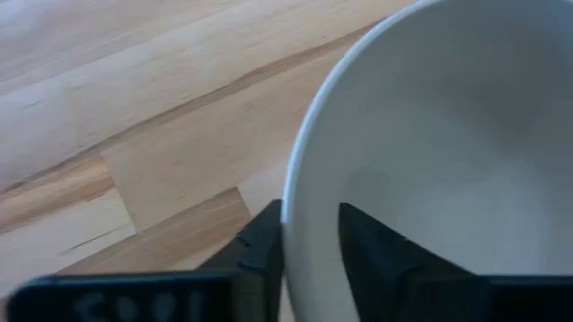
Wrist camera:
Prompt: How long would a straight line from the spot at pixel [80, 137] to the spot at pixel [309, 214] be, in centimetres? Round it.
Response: 13 cm

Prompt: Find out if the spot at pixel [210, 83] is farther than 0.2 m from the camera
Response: no

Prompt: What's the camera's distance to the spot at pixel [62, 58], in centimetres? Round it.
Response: 15 cm

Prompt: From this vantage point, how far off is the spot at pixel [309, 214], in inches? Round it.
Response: 4 in

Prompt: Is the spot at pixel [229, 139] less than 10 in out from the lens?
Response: yes

